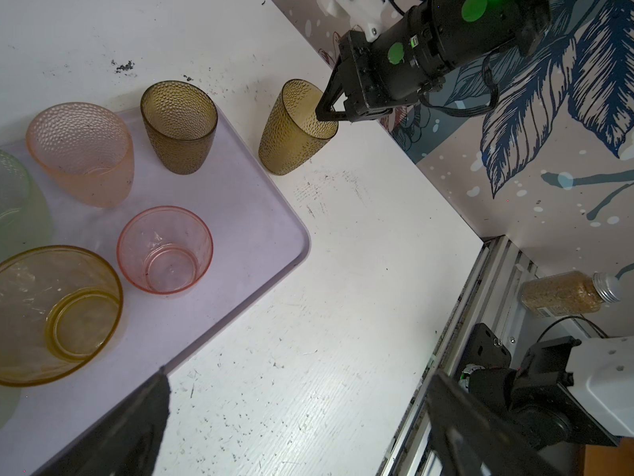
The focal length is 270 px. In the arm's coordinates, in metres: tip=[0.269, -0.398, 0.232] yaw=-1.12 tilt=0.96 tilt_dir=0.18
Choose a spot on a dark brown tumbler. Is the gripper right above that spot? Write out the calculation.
Dark brown tumbler: at (296, 132)
Going straight down, the gripper lands at: (219, 375)
Offset right in the picture ≈ 0.043 m
Offset up in the picture ≈ 0.224 m
Picture right, in the arm's axes = (cos(yaw), sin(yaw)) = (cos(-1.12), sin(-1.12)) = (0.436, -0.900)
Picture up, in the arm's axes = (-sin(yaw), cos(yaw)) = (0.900, 0.436)
Move = offset right × picture right + offset up × picture up = 0.043 × (0.436, -0.900) + 0.224 × (0.900, 0.436) = (0.220, 0.059) m
Target = tip + move = (0.269, -0.398) + (0.220, 0.059) = (0.489, -0.339) m
Length of the move = √(0.220² + 0.059²) = 0.228 m
Lined up (within 0.02 m)? 0.228 ≥ 0.02, so no
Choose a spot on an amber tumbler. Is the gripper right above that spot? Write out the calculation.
Amber tumbler: at (40, 315)
Going straight down, the gripper lands at: (219, 375)
Offset right in the picture ≈ -0.156 m
Offset up in the picture ≈ 0.045 m
Picture right, in the arm's axes = (cos(yaw), sin(yaw)) = (cos(-1.12), sin(-1.12)) = (0.436, -0.900)
Picture up, in the arm's axes = (-sin(yaw), cos(yaw)) = (0.900, 0.436)
Move = offset right × picture right + offset up × picture up = -0.156 × (0.436, -0.900) + 0.045 × (0.900, 0.436) = (-0.028, 0.160) m
Target = tip + move = (0.269, -0.398) + (-0.028, 0.160) = (0.241, -0.238) m
Length of the move = √((-0.028)² + 0.160²) = 0.162 m
Lined up (within 0.02 m)? 0.162 ≥ 0.02, so no
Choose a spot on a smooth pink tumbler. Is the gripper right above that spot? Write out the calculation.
Smooth pink tumbler: at (165, 249)
Going straight down, the gripper lands at: (219, 375)
Offset right in the picture ≈ -0.073 m
Offset up in the picture ≈ 0.118 m
Picture right, in the arm's axes = (cos(yaw), sin(yaw)) = (cos(-1.12), sin(-1.12)) = (0.436, -0.900)
Picture up, in the arm's axes = (-sin(yaw), cos(yaw)) = (0.900, 0.436)
Move = offset right × picture right + offset up × picture up = -0.073 × (0.436, -0.900) + 0.118 × (0.900, 0.436) = (0.074, 0.117) m
Target = tip + move = (0.269, -0.398) + (0.074, 0.117) = (0.343, -0.281) m
Length of the move = √(0.074² + 0.117²) = 0.138 m
Lined up (within 0.02 m)? 0.138 ≥ 0.02, so no
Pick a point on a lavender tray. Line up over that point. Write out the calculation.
Lavender tray: at (248, 197)
Going straight down, the gripper lands at: (219, 375)
Offset right in the picture ≈ 0.014 m
Offset up in the picture ≈ 0.200 m
Picture right, in the arm's axes = (cos(yaw), sin(yaw)) = (cos(-1.12), sin(-1.12)) = (0.436, -0.900)
Picture up, in the arm's axes = (-sin(yaw), cos(yaw)) = (0.900, 0.436)
Move = offset right × picture right + offset up × picture up = 0.014 × (0.436, -0.900) + 0.200 × (0.900, 0.436) = (0.186, 0.075) m
Target = tip + move = (0.269, -0.398) + (0.186, 0.075) = (0.455, -0.323) m
Length of the move = √(0.186² + 0.075²) = 0.201 m
Lined up before moving (within 0.02 m)? 0.201 ≥ 0.02, so no
